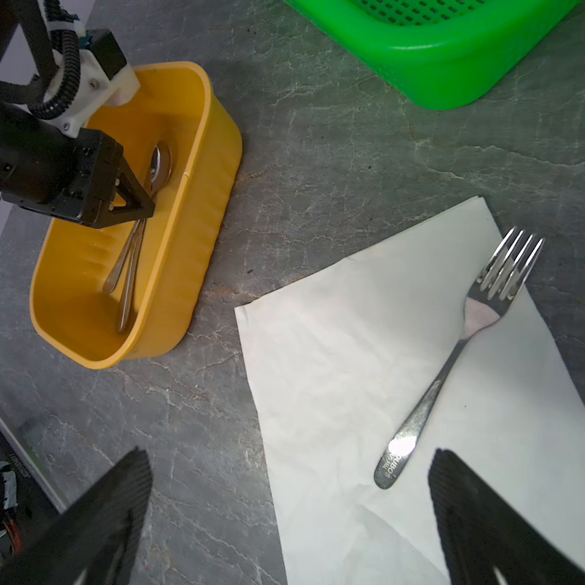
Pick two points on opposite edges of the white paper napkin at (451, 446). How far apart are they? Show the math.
Real size ~ 19.7 cm
Opposite edges: (278, 527), (575, 389)
Apparent size = sqrt((575 - 278)**2 + (527 - 389)**2) = 327 px
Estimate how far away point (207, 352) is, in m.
0.287
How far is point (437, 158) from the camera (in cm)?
23.1
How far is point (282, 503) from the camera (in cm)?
22.9
